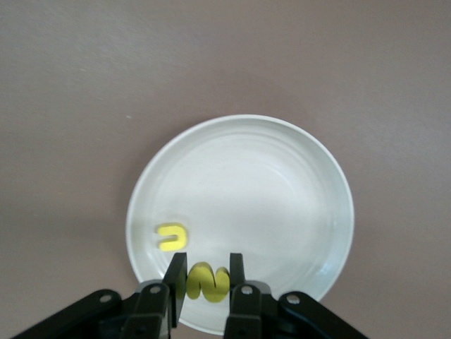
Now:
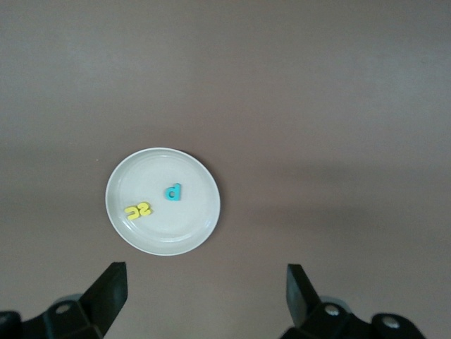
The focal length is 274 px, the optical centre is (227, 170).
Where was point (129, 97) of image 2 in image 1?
[230, 12]
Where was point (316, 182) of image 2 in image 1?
out of view
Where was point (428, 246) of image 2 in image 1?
out of view
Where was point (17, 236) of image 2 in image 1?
out of view
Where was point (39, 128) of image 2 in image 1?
[21, 18]
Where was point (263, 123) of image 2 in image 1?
[435, 125]
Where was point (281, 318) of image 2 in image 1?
out of view
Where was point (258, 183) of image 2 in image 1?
[399, 224]
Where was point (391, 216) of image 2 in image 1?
out of view
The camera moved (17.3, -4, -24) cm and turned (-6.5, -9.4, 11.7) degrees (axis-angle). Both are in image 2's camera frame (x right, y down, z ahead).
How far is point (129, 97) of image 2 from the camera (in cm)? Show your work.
Same point in image 1: (230, 12)
Lens distortion: small
With the camera's turn undone = (230, 12) rotated by (6.5, 9.4, -11.7) degrees = (239, -35)
Parallax in y = -35 - 97 = -132 px
Pixels from centre = -35 - 170 = -205 px
Depth = (focal length · move down - pixels from centre · move ahead) / parallax = (274 · (-4) - (-205) · (-24)) / (-132) = (-1096 - 4920) / (-132) = -6016 / (-132) = 45.6 cm
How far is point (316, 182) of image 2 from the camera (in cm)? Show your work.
Same point in image 1: out of view, so can't triangulate
Depth ≈ 49.1 cm
